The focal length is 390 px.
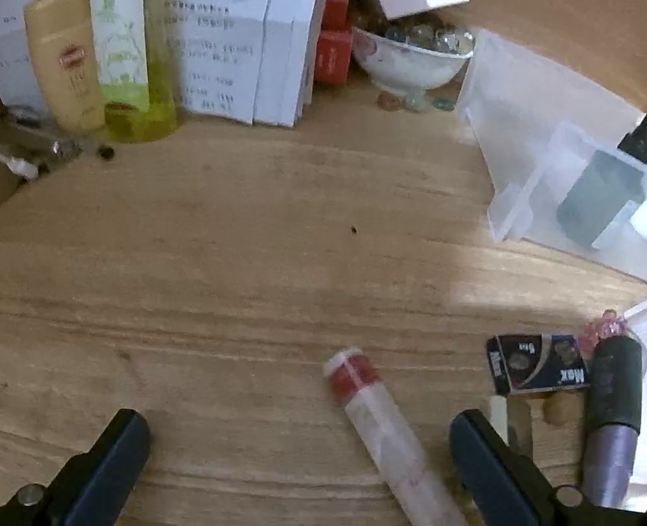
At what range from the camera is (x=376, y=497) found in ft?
0.345

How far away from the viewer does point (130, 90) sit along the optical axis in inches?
7.35

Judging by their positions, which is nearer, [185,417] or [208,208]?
[185,417]

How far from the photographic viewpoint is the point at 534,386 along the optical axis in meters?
0.132

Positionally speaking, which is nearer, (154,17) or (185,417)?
(185,417)

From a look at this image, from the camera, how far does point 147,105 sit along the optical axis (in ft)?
0.645

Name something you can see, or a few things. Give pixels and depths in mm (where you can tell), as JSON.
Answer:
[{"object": "small dark box", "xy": [538, 372], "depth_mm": 136}, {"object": "green bottle", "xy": [121, 16], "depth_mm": 154}, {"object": "red cap", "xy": [355, 377], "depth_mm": 118}, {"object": "clear plastic bin", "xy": [618, 200]}, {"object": "purple tube", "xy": [611, 423], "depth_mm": 110}, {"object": "yellow tube", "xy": [64, 54], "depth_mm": 161}]

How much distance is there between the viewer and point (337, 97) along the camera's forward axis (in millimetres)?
277

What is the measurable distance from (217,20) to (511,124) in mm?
174

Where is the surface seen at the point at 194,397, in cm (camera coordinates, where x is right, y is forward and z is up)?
(-4.3, 11.9, -4.4)

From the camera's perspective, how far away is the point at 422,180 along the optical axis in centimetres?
22.0

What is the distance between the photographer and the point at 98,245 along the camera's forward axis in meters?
0.155

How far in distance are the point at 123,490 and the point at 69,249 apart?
11.8 cm

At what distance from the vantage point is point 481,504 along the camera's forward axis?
82 millimetres

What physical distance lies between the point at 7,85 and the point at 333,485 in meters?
0.318

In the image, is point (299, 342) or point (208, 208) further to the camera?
point (208, 208)

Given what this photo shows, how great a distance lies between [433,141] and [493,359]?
0.544 feet

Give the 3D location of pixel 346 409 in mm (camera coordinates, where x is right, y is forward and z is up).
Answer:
(8, 116, -45)
